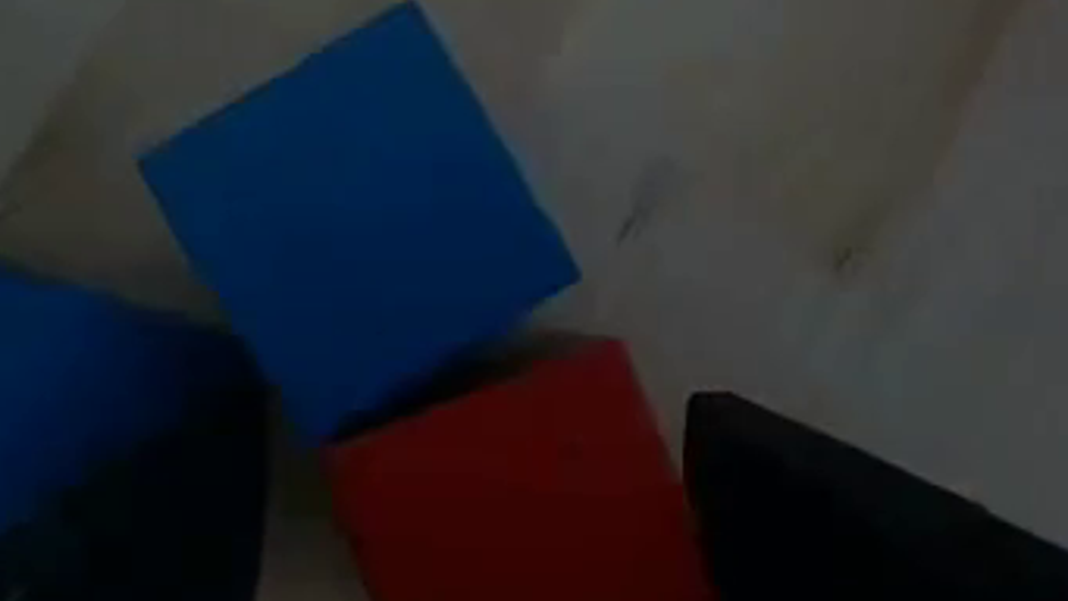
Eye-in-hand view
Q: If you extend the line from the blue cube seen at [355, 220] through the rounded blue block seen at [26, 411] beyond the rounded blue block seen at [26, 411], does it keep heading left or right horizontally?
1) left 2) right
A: 1) left
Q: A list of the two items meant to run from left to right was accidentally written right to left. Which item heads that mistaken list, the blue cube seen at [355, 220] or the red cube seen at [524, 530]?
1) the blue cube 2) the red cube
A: 2) the red cube
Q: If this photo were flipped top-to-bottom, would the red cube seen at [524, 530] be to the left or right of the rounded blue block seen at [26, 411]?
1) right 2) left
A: 1) right
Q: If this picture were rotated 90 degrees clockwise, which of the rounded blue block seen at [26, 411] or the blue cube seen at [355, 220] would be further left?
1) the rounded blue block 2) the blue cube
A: 1) the rounded blue block
